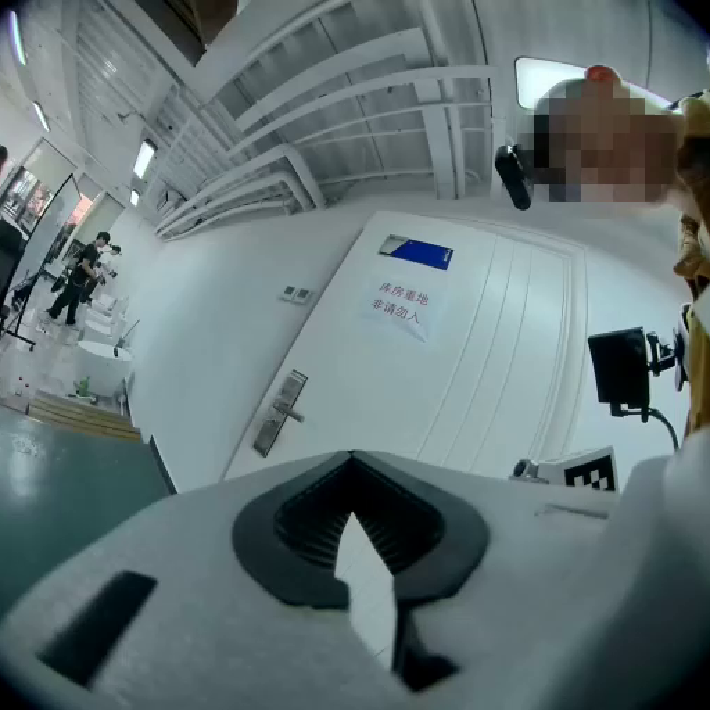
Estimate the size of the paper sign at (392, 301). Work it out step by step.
Real size ≈ 27.9 cm
Opposite edges: (366, 293), (437, 316)
Size in the image = √((437 − 366)² + (316 − 293)²) = 75 px
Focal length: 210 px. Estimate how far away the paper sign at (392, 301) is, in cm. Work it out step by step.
Depth = focal length × real size ÷ size in the image = 210 × 27.9 ÷ 75 = 78.1 cm
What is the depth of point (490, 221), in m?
0.774
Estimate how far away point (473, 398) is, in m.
0.571
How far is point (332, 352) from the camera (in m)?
0.759
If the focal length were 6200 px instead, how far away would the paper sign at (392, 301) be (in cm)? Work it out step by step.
Depth = focal length × real size ÷ size in the image = 6200 × 27.9 ÷ 75 = 2306.4 cm
